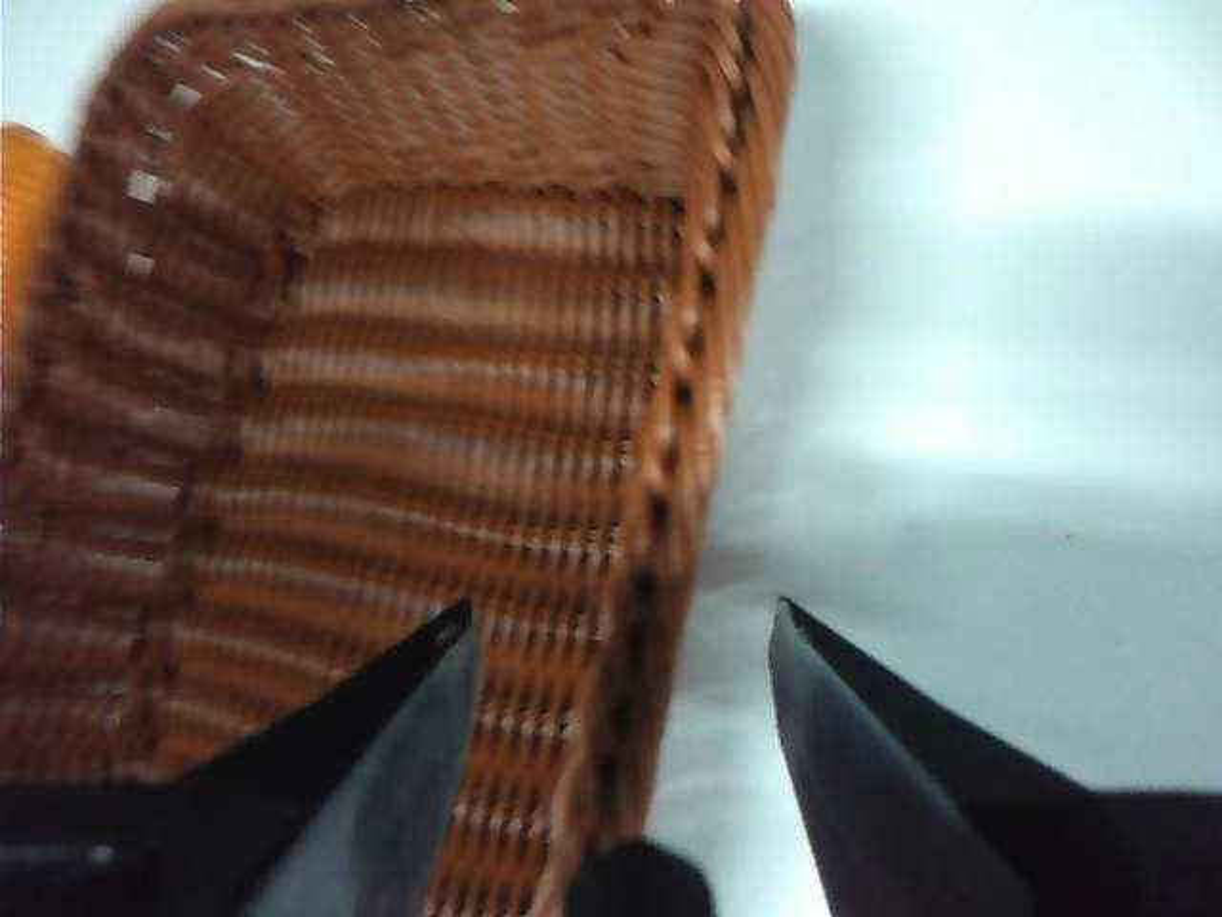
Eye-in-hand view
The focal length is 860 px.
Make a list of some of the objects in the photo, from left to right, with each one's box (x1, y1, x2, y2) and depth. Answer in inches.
- brown wicker basket: [0, 0, 794, 915], 10.0 in
- orange object: [0, 124, 67, 367], 10.8 in

